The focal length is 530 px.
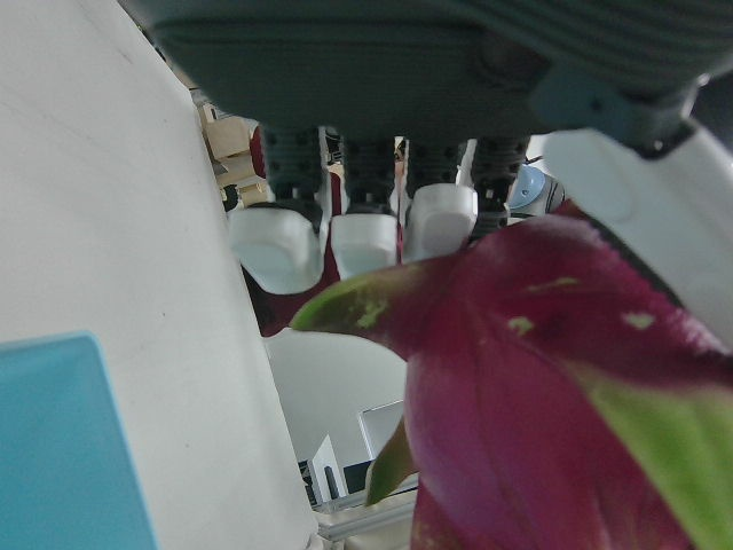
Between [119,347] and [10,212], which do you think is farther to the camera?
[119,347]

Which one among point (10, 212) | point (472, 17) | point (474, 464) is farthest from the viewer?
point (10, 212)

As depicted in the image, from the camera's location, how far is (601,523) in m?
0.09

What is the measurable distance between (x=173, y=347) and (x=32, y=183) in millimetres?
288

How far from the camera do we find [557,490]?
0.09 m

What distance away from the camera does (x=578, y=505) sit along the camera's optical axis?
0.09 metres

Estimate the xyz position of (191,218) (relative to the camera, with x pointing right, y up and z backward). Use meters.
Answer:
(-0.326, 0.101, -0.978)

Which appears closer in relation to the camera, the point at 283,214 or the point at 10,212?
the point at 283,214

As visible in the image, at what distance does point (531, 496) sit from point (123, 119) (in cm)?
83.1

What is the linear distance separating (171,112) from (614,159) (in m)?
1.13

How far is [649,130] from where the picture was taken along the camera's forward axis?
0.07 meters

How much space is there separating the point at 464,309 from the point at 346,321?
30mm

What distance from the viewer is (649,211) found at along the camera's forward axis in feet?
0.25

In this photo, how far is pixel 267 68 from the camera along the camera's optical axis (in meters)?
0.08

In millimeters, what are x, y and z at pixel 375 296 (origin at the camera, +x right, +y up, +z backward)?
(2, -5, -120)

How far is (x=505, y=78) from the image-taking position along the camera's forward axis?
0.08 m

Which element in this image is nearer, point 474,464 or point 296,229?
point 474,464

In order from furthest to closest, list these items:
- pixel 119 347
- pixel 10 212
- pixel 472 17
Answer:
pixel 119 347 > pixel 10 212 > pixel 472 17

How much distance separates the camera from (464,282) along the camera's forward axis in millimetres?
109

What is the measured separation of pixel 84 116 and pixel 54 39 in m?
0.09

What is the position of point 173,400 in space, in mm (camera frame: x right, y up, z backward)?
(-242, -158, -656)

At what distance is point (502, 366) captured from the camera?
9.5cm

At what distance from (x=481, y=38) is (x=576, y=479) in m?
0.07
